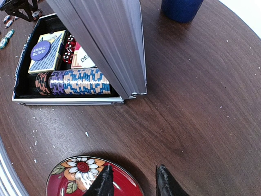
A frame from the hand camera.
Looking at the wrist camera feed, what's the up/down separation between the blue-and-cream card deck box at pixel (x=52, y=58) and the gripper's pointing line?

Up by 6.5 cm

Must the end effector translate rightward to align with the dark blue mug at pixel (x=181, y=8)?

Yes

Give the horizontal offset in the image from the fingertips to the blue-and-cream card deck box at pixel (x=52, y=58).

Left by 14.4 cm

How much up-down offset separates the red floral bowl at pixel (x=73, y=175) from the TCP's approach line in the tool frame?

Down by 9.3 cm

